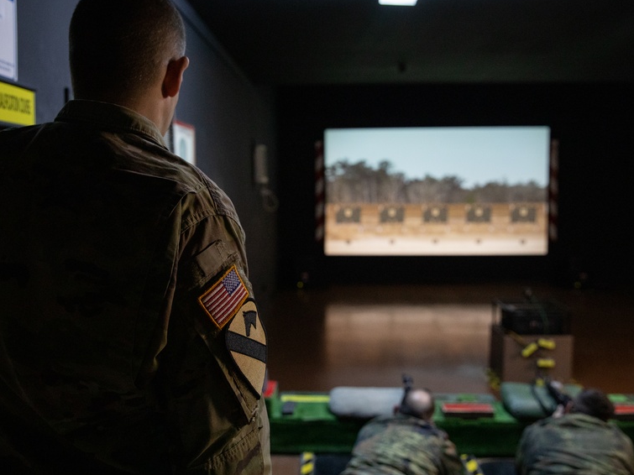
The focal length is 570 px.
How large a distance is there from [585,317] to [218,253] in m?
5.46

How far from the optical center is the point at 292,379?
3.61 metres

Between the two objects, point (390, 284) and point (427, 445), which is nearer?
point (427, 445)

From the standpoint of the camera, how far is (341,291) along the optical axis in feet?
22.0

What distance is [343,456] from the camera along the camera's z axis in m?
2.79

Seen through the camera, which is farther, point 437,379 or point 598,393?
point 437,379

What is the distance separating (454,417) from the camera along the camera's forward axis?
280cm

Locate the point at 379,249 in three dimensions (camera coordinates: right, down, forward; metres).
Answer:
(0.78, 0.15, 7.32)

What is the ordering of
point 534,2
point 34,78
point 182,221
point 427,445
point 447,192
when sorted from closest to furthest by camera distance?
point 182,221 < point 34,78 < point 427,445 < point 534,2 < point 447,192

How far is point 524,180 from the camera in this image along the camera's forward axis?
7.32 metres

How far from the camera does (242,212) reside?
4322 millimetres

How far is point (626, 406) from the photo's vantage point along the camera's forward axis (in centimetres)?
291

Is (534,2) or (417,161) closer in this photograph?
(534,2)

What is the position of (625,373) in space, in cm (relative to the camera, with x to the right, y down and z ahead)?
(198, 88, 383)

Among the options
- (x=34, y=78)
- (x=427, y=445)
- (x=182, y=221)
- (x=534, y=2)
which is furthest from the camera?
(x=534, y=2)

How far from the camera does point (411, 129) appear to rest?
7171mm

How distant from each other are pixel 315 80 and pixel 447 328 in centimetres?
282

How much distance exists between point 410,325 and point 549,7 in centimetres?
278

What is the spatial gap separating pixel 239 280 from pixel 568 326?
339 cm

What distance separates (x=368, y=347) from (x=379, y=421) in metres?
1.94

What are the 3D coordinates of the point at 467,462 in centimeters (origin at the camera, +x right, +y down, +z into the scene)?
(69, 104, 272)

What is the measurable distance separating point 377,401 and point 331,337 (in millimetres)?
1772

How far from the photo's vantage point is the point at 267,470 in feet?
2.59
